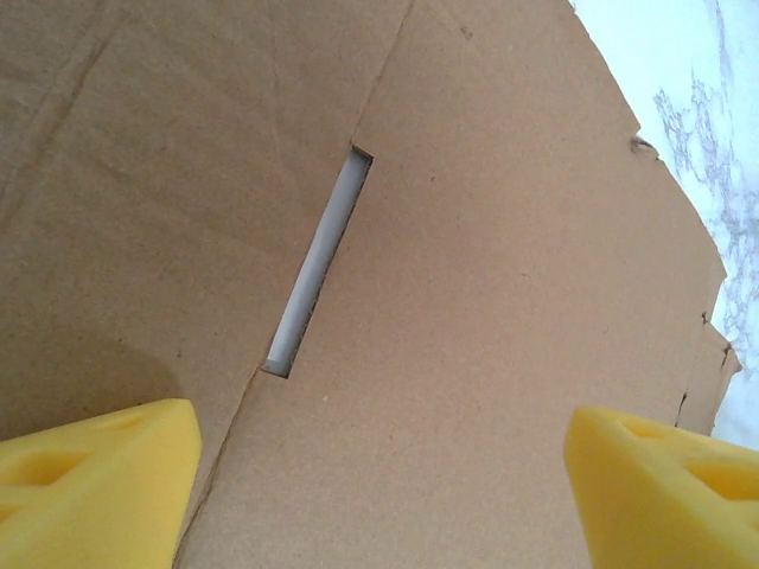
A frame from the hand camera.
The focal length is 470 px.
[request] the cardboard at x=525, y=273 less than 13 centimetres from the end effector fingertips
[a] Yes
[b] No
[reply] a
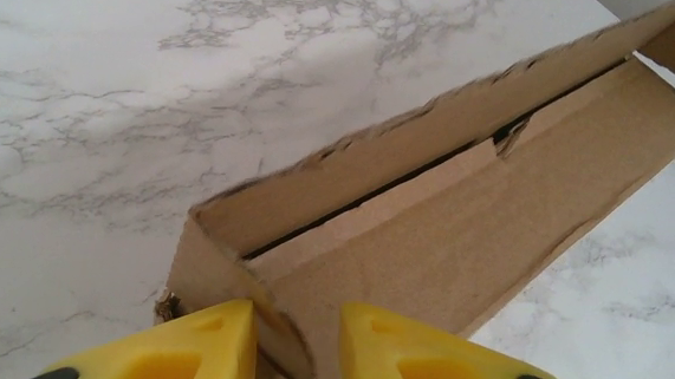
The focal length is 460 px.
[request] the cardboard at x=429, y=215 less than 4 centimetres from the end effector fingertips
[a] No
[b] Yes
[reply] a
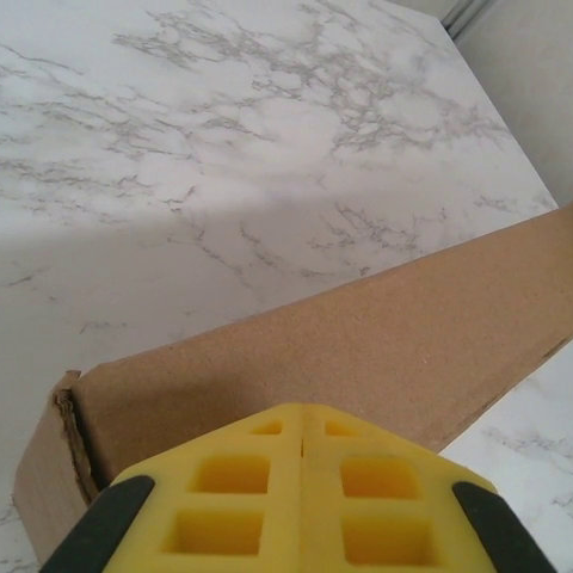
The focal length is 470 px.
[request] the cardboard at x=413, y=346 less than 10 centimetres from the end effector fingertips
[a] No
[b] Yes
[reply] b
